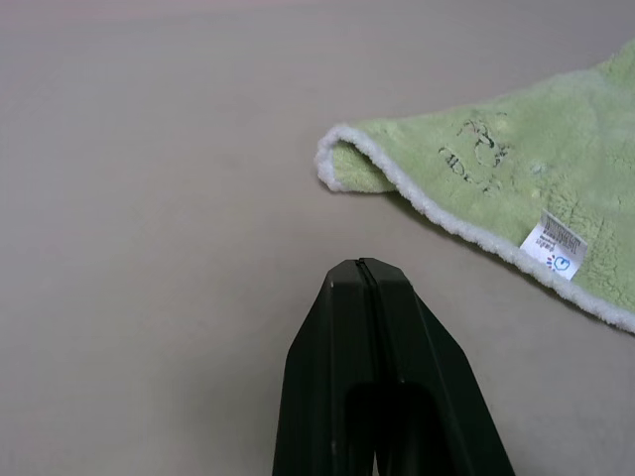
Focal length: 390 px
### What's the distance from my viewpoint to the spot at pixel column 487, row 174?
20.1 centimeters from the camera.

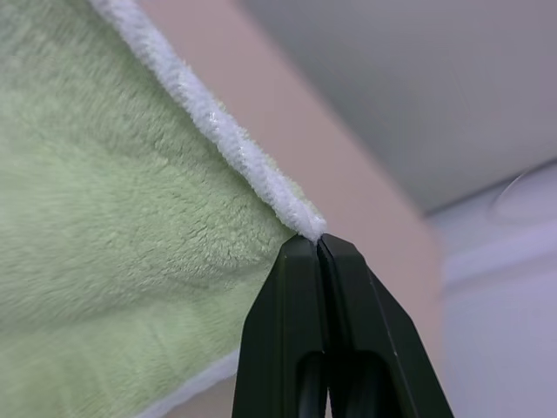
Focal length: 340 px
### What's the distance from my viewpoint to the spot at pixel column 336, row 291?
7.0 centimeters from the camera.

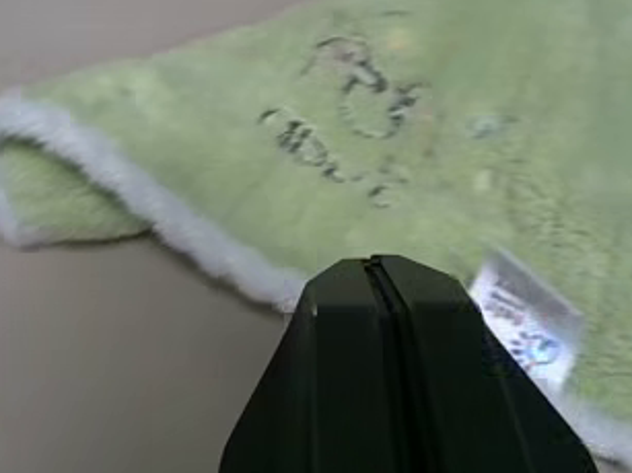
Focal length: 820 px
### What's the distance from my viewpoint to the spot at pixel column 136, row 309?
16.2 centimeters from the camera.

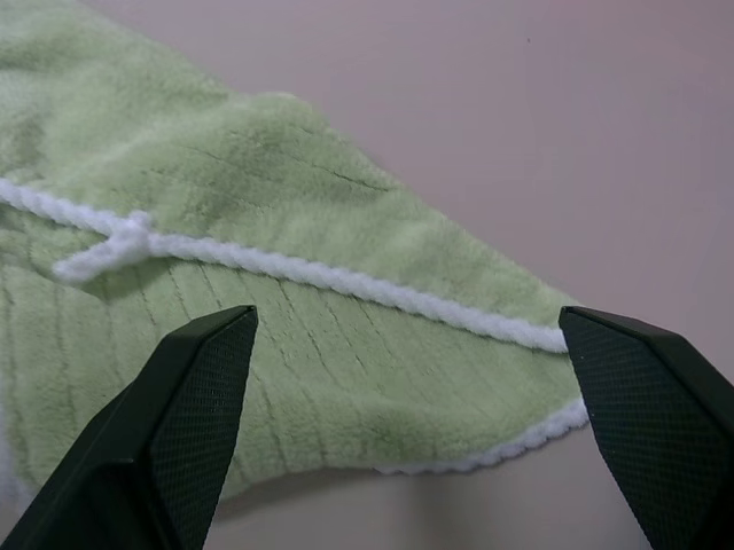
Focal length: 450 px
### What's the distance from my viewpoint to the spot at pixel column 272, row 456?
12.9 centimeters from the camera.

